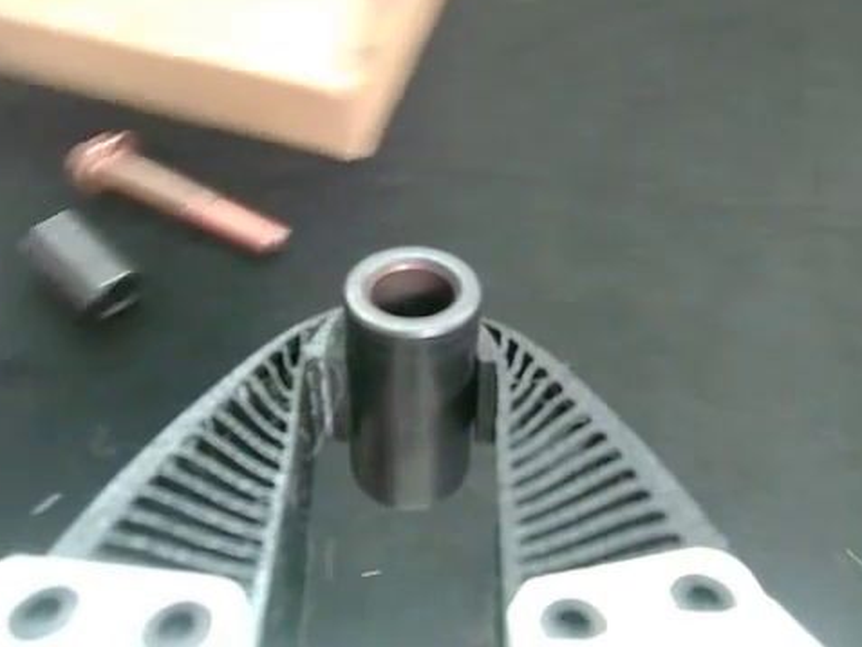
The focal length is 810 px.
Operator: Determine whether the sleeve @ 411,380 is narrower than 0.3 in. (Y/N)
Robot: N.
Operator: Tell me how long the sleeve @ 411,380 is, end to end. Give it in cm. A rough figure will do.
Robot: 4
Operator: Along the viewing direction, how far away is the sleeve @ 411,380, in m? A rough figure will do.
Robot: 0.11
